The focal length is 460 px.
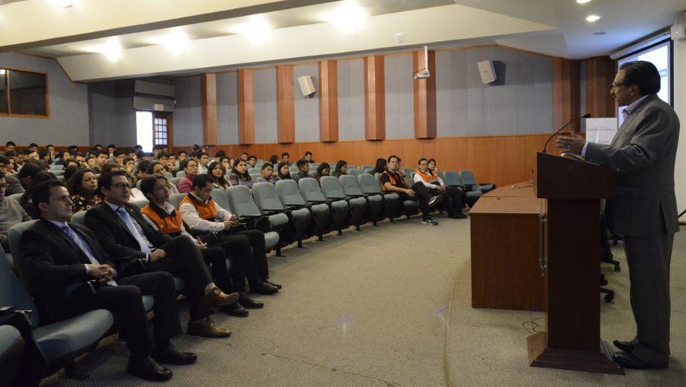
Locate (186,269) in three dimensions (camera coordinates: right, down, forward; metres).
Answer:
(-0.93, 0.45, 2.72)

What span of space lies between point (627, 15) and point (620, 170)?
5.25 m

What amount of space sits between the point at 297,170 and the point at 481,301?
6046 millimetres

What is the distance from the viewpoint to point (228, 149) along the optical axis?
1344cm

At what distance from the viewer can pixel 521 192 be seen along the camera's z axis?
418 cm

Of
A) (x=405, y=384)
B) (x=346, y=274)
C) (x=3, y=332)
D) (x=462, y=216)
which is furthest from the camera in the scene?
(x=462, y=216)

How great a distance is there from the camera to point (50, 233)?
2145mm

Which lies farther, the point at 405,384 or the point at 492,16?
the point at 492,16

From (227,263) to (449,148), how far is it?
8.62 m

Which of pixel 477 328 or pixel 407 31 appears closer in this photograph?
pixel 477 328

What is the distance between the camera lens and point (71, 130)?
12469 mm

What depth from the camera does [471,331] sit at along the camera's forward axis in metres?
2.49

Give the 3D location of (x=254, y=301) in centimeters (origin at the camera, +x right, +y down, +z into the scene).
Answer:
(-61, 75, 318)

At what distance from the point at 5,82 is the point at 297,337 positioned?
39.5 ft

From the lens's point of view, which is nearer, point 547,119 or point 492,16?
point 492,16

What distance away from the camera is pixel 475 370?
203 centimetres

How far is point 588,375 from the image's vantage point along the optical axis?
188 cm

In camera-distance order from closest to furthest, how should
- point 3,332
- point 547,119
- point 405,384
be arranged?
point 3,332, point 405,384, point 547,119

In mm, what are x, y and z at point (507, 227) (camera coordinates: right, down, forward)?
(1041, 214, 2883)

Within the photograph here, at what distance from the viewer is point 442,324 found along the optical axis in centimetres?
277

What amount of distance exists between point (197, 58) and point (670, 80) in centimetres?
927

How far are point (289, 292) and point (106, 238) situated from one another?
4.67ft

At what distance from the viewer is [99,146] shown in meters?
11.3
